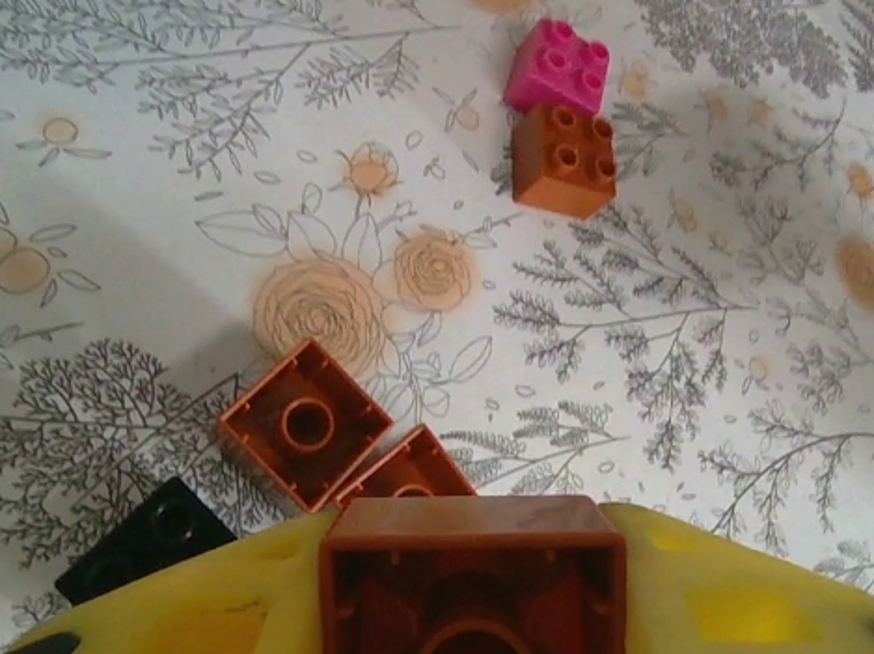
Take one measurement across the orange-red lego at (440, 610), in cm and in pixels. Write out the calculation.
Real size ~ 3.2 cm
Opposite edges: (321, 610), (625, 610)
Size in pixels = 625 - 321 = 304 px
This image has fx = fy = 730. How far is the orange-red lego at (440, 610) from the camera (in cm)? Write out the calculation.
Distance = focal length * real size / size in pixels = 730 * 3.2 / 304 = 7.7 cm
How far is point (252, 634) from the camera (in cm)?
6.5
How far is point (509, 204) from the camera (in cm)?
26.0
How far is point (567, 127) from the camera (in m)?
0.252
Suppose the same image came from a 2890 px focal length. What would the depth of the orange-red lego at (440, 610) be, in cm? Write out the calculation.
Distance = focal length * real size / size in pixels = 2890 * 3.2 / 304 = 30.4 cm
